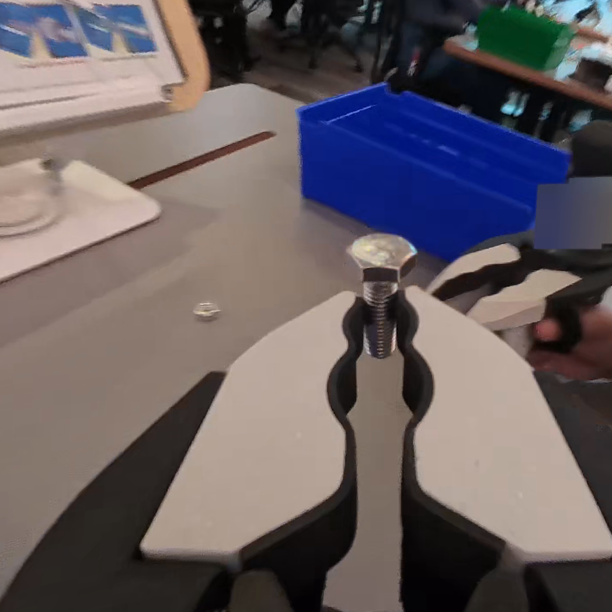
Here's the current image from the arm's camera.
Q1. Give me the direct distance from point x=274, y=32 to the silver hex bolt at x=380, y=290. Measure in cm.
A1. 462.0 centimeters.

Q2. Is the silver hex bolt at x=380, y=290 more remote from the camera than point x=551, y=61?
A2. Nope.

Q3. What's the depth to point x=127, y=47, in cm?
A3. 43.1 centimeters.

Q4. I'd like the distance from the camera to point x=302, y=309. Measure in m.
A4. 0.437 meters.

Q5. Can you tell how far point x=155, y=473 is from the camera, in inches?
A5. 3.0 inches.

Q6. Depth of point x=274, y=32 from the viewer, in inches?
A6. 163.2 inches.

